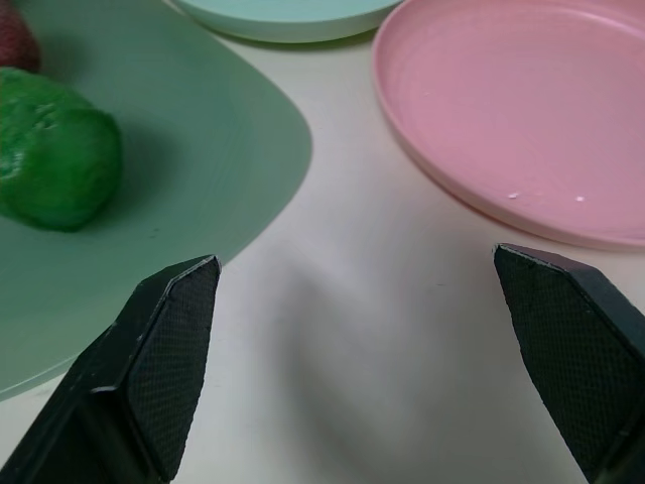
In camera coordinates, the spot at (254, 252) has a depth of 16.5 centimetres.
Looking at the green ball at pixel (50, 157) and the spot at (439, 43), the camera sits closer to the green ball at pixel (50, 157).
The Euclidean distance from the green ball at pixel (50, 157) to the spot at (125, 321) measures 9.2 centimetres.
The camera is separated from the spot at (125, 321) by 6.6 centimetres.
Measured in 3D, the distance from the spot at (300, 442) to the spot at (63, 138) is 12.7 centimetres.
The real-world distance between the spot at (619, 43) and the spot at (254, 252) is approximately 25.5 centimetres.
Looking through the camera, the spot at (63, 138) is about 13.1 centimetres away.
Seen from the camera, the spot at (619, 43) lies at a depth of 23.9 centimetres.
